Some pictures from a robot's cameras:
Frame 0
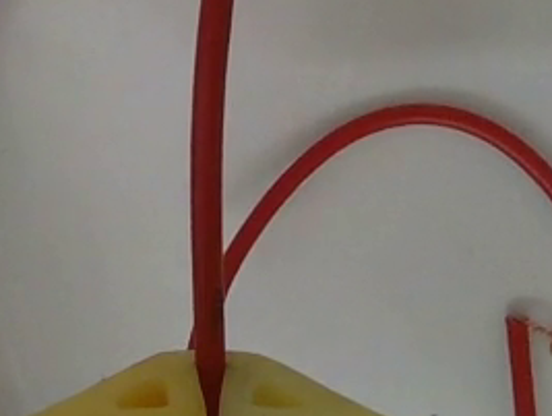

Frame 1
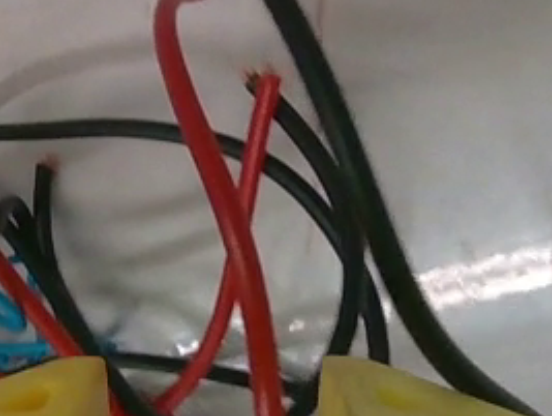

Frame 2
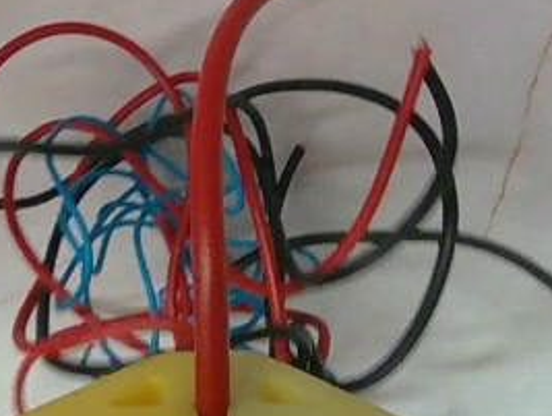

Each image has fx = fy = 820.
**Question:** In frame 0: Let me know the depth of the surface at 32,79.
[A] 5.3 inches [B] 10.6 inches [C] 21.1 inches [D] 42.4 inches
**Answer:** A

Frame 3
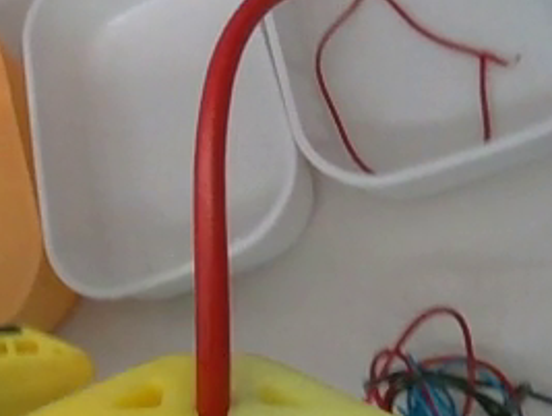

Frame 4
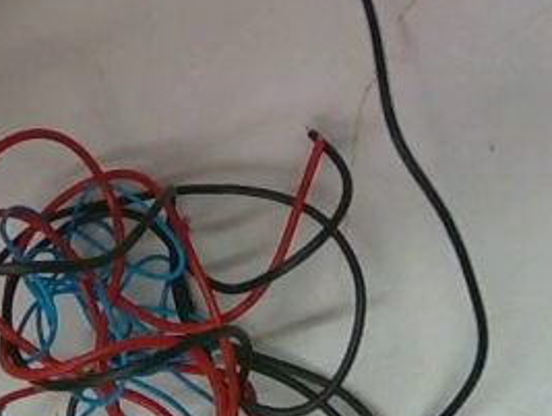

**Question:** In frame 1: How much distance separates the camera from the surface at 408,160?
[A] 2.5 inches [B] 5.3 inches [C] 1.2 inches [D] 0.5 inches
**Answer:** B

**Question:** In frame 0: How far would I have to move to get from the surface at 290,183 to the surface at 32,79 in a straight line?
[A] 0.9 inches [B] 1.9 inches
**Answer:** B

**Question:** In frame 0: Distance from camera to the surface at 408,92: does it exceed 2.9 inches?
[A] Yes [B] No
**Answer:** A

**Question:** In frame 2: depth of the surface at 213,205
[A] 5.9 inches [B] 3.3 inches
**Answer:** B

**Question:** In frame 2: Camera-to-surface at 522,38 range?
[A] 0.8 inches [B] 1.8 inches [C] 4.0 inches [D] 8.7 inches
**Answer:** D

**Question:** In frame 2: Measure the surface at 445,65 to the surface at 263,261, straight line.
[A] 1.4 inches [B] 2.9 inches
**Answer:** B

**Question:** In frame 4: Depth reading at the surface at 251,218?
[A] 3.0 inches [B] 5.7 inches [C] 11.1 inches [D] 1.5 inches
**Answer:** C

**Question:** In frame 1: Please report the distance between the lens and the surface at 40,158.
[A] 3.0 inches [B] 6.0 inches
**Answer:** B

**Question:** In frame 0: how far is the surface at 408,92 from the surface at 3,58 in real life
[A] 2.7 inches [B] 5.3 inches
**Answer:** A

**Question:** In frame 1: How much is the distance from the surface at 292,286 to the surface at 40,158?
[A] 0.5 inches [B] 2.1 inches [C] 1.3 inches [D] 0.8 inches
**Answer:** B

